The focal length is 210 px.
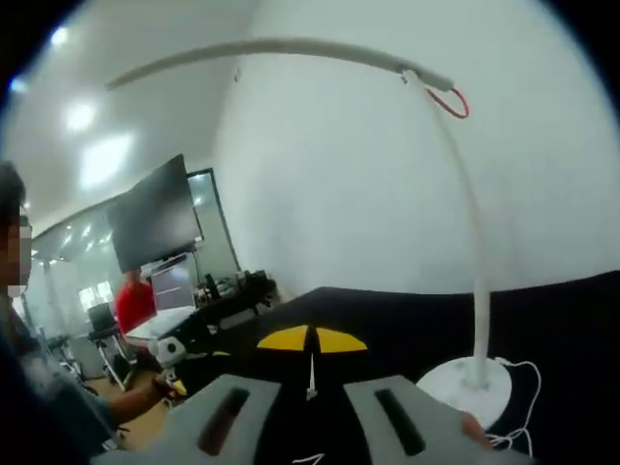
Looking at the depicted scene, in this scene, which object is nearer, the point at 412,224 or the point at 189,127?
the point at 412,224

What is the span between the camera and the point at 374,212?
64.3 centimetres

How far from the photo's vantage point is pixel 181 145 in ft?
6.288

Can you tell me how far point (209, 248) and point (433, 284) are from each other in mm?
2835

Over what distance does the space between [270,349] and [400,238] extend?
573mm

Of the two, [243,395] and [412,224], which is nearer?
[243,395]

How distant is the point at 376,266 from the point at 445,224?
0.306 m

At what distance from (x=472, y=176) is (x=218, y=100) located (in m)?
2.021

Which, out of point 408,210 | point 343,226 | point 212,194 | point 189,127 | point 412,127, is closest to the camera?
point 412,127

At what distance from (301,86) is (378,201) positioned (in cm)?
59.2

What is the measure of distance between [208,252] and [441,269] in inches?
113.27

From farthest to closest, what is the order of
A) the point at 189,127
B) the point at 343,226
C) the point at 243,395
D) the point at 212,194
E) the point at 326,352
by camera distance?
the point at 212,194 > the point at 189,127 > the point at 343,226 > the point at 326,352 > the point at 243,395

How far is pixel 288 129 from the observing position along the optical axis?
0.889 meters

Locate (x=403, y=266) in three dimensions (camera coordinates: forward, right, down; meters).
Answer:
(0.598, 0.292, 0.105)

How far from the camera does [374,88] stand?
483 millimetres

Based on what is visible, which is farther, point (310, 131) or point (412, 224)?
point (310, 131)

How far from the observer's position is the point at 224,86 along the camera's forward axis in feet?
4.525

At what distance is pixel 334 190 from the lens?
768 millimetres

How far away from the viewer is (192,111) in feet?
4.903

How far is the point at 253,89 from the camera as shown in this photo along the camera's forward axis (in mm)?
1062

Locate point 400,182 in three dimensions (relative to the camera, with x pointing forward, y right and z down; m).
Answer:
(0.528, 0.251, -0.138)

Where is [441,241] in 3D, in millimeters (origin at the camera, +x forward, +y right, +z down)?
(467, 345, 24)

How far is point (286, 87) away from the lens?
806 mm
